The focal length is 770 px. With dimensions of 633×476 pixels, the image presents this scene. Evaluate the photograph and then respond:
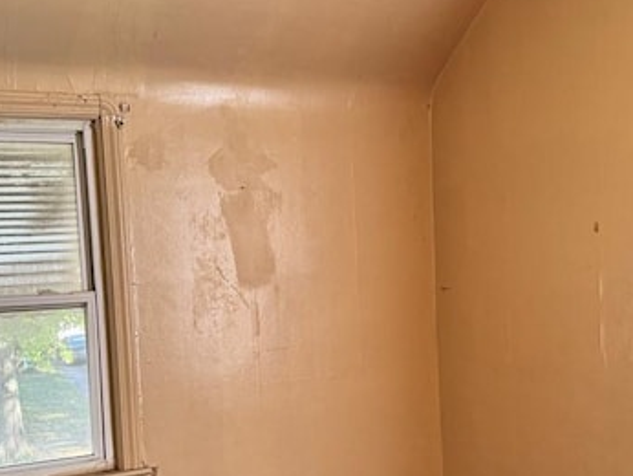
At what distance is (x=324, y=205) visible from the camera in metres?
3.01

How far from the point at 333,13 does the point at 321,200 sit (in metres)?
0.68

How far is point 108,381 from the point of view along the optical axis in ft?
8.71

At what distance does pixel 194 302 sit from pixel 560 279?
1271mm

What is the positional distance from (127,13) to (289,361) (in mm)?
1342

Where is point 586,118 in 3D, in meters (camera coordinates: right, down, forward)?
(0.85, -0.37, 2.49)

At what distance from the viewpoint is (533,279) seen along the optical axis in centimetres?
269

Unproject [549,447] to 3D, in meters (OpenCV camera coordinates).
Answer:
(0.81, 0.73, 2.63)

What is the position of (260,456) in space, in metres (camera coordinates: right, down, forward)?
(-0.21, 0.83, 2.85)

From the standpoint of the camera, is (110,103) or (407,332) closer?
(110,103)

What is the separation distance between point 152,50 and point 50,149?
0.48 m

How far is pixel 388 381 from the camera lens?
3.11 meters

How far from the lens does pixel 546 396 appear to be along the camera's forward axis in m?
2.65

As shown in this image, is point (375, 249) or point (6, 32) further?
point (375, 249)

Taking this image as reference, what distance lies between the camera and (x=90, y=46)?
256 cm

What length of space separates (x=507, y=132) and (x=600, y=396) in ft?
3.21

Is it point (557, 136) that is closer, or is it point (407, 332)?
point (557, 136)

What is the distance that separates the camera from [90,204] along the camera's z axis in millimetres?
2655

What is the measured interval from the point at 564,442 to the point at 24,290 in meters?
1.90

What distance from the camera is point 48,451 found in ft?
8.49

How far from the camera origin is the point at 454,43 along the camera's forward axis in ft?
9.96
